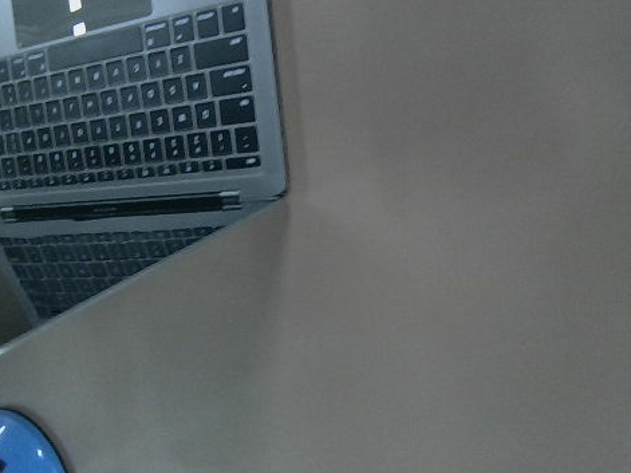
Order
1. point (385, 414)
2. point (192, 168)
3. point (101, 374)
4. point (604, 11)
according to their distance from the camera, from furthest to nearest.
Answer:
point (101, 374)
point (192, 168)
point (385, 414)
point (604, 11)

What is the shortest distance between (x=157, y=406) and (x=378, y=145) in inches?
10.25

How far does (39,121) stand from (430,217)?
0.306 m

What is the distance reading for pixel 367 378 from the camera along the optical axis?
37.4cm

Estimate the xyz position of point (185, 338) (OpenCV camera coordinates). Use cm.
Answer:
(-9.2, 7.2, 43.9)

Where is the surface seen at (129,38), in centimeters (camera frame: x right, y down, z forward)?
(-12.4, -13.2, 40.9)

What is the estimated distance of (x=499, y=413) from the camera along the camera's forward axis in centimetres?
33.9

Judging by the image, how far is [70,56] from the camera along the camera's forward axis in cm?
43.7

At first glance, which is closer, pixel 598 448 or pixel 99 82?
pixel 598 448

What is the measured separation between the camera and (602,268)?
0.303m

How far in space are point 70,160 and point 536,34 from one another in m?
0.328

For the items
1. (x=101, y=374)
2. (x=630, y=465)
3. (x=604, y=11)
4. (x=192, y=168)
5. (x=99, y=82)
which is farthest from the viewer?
(x=101, y=374)

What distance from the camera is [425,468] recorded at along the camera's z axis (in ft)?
1.200

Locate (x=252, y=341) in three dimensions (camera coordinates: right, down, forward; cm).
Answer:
(-4.2, 6.9, 41.1)

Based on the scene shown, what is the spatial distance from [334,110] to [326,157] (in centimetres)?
2.8

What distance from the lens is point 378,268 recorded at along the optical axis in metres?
0.360

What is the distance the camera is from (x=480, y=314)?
0.335 metres

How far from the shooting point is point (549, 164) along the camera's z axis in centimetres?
30.7

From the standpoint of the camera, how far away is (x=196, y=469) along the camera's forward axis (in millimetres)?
453

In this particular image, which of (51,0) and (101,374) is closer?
(51,0)

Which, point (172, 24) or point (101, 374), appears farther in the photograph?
point (101, 374)

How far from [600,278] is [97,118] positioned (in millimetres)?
338

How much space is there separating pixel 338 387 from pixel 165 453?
164mm
